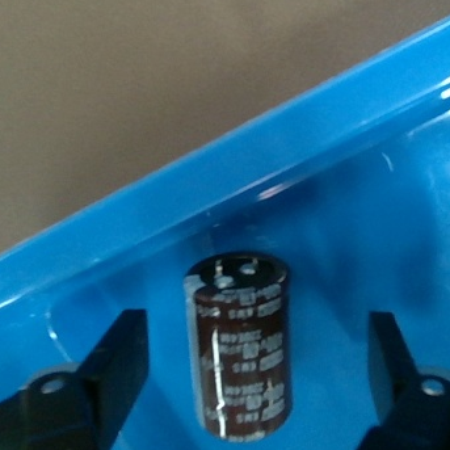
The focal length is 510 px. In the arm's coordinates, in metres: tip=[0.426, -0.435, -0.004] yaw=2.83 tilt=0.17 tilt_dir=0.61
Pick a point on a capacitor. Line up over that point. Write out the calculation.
Capacitor: pixel (242, 341)
Where the gripper would land: (256, 349)
Gap right in the image ≈ 0.001 m
Gap up in the image ≈ 0.020 m
Image right, in the arm's axes = (cos(yaw), sin(yaw)) = (cos(2.83), sin(2.83)) = (-0.952, 0.307)
Image up, in the arm's axes = (-sin(yaw), cos(yaw)) = (-0.307, -0.952)
Move = gap right × image right + gap up × image up = 0.001 × (-0.952, 0.307) + 0.020 × (-0.307, -0.952) = (-0.007, -0.019) m
Target = tip + move = (0.426, -0.435) + (-0.007, -0.019) = (0.419, -0.454) m
Distance to move = √((-0.007)² + (-0.019)²) = 0.02025 m
Lined up to begin with (within 0.02 m)? 0.02025 ≥ 0.02, so no
